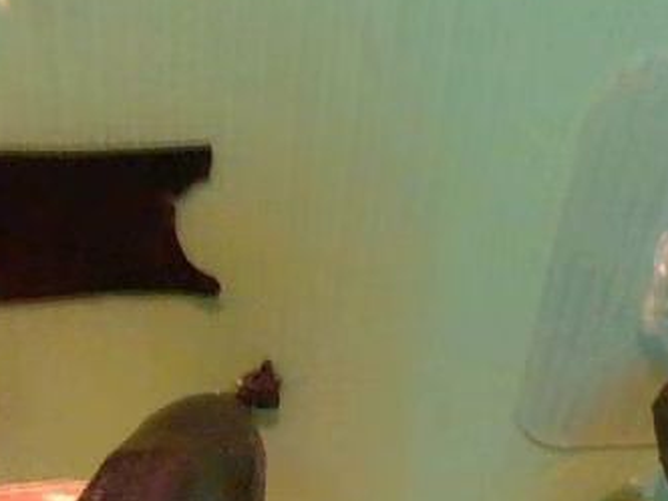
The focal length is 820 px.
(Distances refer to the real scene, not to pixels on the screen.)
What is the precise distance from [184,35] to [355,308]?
38 millimetres

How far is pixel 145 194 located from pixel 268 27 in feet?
0.07

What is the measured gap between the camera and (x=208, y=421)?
0.10 m

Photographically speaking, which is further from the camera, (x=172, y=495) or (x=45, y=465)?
(x=45, y=465)

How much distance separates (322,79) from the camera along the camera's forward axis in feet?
0.30

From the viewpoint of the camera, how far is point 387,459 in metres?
0.11

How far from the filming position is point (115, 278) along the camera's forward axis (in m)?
0.10

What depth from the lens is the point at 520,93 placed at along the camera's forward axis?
0.09 m

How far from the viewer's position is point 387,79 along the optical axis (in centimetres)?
9.1

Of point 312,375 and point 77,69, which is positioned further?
point 312,375

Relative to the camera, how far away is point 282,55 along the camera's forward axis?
8.9 cm

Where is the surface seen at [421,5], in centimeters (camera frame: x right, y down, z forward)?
(0.9, -2.6, 8.8)

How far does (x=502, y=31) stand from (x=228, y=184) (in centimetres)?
3.5

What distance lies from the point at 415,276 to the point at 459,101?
0.073ft

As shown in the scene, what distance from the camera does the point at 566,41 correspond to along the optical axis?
0.303ft

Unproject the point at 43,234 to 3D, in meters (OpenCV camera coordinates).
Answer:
(-0.032, -0.002, 0.093)

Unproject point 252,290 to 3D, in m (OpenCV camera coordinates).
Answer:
(-0.010, 0.005, 0.100)

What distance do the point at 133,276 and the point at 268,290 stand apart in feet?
0.05

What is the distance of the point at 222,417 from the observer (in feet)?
0.32
